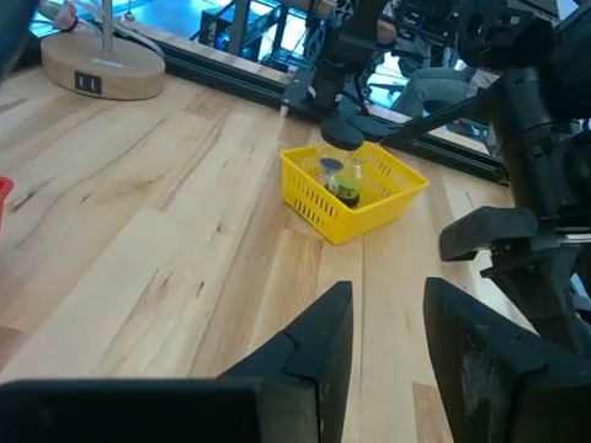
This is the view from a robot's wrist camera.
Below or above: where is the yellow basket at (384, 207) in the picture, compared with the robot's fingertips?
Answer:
Above.
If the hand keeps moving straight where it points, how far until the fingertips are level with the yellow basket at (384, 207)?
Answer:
Approx. 31.2 centimeters.
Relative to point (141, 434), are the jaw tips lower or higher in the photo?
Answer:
Higher.
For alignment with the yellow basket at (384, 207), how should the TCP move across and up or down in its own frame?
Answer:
Right 2.0 centimeters, down 7.2 centimeters.
